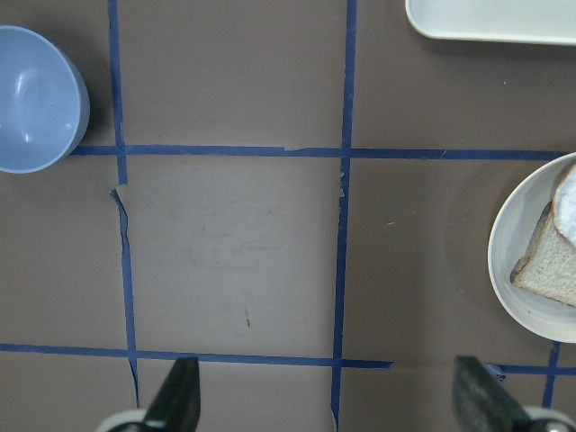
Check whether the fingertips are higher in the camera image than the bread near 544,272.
no
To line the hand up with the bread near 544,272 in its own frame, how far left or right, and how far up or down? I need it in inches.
9.7 in to the right; 1.1 in down
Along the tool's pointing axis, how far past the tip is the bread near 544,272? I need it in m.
0.269 m
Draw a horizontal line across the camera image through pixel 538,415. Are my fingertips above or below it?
above
